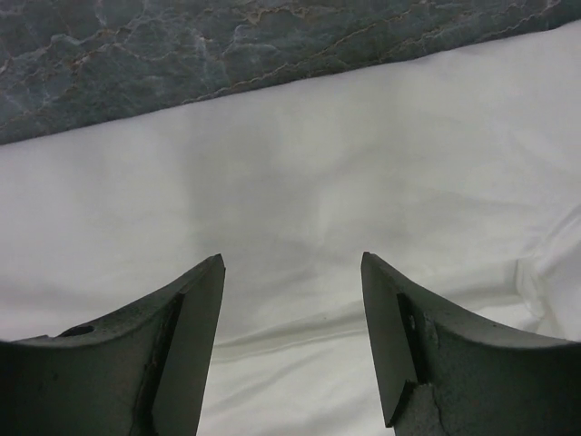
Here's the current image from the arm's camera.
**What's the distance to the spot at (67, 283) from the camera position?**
around 7.3 in

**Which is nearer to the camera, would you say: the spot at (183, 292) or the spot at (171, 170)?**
the spot at (183, 292)

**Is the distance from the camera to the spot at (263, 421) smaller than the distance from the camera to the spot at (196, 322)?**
no

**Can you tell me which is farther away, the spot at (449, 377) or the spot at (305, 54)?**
the spot at (305, 54)

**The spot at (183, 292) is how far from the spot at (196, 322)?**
around 0.6 in

